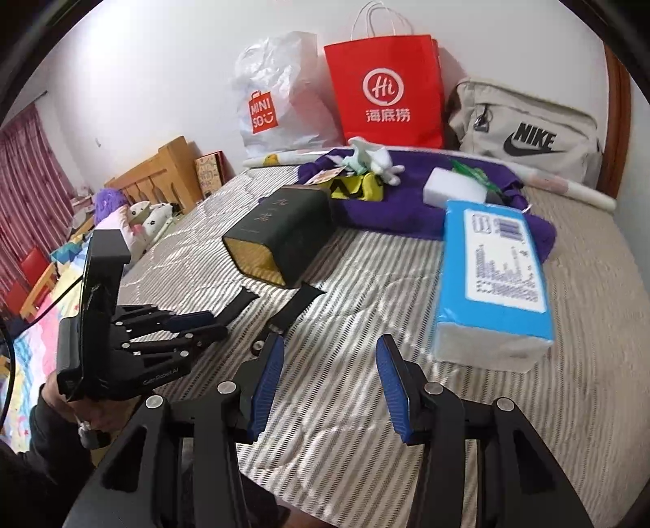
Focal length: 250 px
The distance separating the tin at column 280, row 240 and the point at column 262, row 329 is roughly 8.9 cm.
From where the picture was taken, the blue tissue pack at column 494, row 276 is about 15.2 cm away.
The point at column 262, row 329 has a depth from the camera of 23.8 cm.
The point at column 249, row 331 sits 23.8 cm from the camera.
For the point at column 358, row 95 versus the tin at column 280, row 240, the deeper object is the point at column 358, row 95.
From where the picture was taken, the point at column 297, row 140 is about 51.1 cm away.
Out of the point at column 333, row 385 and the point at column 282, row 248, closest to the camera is the point at column 333, row 385.
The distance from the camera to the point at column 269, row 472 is 13.9 cm.
